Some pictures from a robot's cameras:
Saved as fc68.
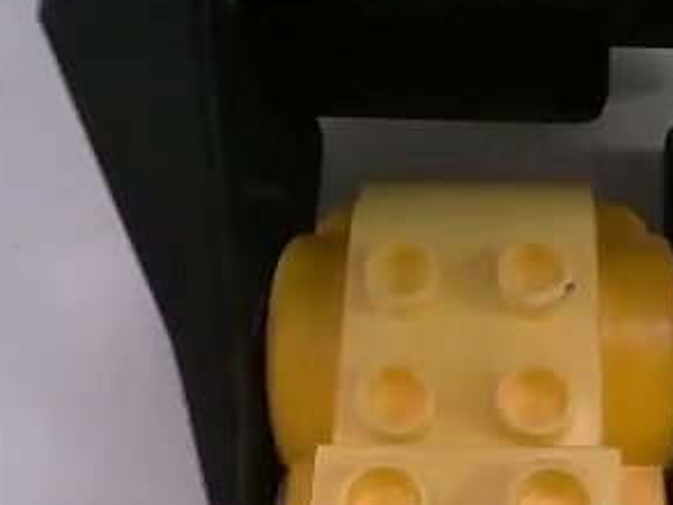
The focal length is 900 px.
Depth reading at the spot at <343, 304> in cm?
11.3
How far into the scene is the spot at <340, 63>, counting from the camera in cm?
14.8
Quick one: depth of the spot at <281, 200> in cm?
13.0
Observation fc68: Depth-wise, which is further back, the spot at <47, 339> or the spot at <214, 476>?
spot at <47, 339>
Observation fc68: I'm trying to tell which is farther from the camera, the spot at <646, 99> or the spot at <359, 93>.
spot at <646, 99>
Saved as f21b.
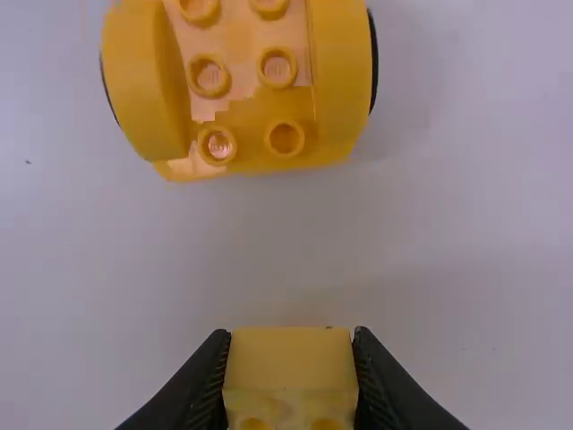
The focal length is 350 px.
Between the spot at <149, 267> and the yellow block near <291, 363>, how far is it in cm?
5.9
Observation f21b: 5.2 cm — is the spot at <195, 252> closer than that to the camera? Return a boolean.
False
